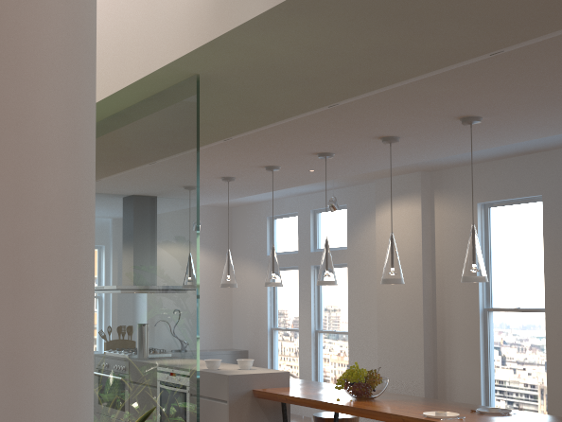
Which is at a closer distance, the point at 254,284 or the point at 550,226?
the point at 550,226

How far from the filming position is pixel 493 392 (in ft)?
25.8

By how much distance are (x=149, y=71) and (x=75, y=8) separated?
3.43ft

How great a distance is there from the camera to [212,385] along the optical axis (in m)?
6.83

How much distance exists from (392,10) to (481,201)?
19.1 ft

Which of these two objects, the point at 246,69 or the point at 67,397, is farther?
the point at 246,69

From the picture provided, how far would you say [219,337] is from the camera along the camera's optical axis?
37.9ft

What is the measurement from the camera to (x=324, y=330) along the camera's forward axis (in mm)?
10049

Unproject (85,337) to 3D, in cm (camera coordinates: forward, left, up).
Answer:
(199, 47, -30)

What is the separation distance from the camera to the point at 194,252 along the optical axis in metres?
3.03

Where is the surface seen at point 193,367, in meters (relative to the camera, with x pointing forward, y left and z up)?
(2.99, 0.32, -0.56)

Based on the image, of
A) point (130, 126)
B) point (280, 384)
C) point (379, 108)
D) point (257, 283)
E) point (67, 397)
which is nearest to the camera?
point (67, 397)

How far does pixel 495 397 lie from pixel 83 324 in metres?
6.53

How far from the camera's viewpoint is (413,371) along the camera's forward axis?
8.46 m

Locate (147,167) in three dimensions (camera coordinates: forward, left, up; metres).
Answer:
(3.40, 0.55, 0.18)

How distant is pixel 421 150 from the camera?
20.7 feet

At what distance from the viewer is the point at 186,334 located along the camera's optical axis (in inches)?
120

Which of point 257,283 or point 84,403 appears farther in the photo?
point 257,283

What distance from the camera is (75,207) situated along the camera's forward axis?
197cm

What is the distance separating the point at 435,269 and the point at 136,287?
18.0 feet

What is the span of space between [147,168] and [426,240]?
5.51m

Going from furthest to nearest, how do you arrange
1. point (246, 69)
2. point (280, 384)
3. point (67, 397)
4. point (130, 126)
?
point (280, 384)
point (130, 126)
point (246, 69)
point (67, 397)

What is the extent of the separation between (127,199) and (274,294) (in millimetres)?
7574
